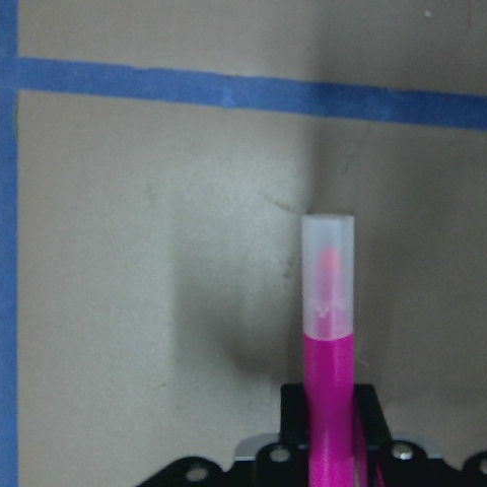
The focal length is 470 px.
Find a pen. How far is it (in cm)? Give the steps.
Location: (327, 233)
Edge pixels: (304, 350), (352, 350)
Size in pixels = 352 − 304 = 48 px
True size ≈ 1.4 cm
Distance = focal length × true size / size in pixels = 470 × 1.4 / 48 = 13.7 cm
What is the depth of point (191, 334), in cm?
16.0
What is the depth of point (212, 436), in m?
0.166
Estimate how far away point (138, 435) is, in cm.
16.8
